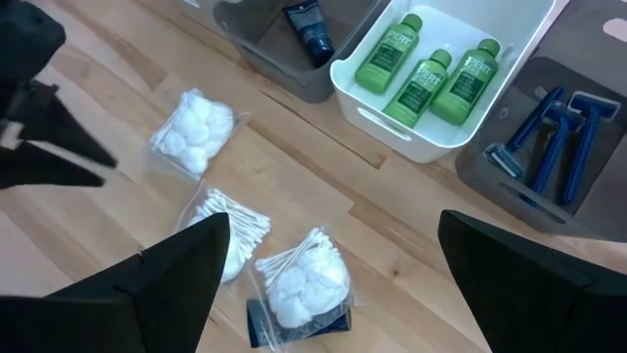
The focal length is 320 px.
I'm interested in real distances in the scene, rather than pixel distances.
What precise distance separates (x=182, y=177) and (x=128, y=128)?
0.100 metres

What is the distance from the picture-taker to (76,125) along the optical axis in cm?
27.4

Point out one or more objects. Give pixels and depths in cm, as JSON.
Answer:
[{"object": "white tray", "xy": [446, 68], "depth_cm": 34.4}, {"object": "small black tube", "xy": [309, 27], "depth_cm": 36.9}]

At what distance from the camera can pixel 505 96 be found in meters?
0.351

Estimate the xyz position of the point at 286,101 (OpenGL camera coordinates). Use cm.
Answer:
(-3.0, 8.7, -37.9)

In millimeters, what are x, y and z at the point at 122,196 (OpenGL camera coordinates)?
(-220, -25, -371)

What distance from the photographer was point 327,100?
1.228ft

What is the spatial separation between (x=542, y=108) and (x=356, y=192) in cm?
21.2

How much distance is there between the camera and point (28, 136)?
241mm

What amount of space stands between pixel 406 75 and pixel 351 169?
125 mm

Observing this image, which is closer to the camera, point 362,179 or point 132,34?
point 362,179

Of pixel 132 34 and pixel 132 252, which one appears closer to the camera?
pixel 132 252

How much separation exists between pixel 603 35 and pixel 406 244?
0.277 metres

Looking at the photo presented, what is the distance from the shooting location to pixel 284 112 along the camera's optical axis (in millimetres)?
376

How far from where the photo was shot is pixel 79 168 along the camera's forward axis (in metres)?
0.285

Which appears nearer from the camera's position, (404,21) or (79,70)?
(404,21)

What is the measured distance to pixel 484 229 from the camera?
9.2 cm

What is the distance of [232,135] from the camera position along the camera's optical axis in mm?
376
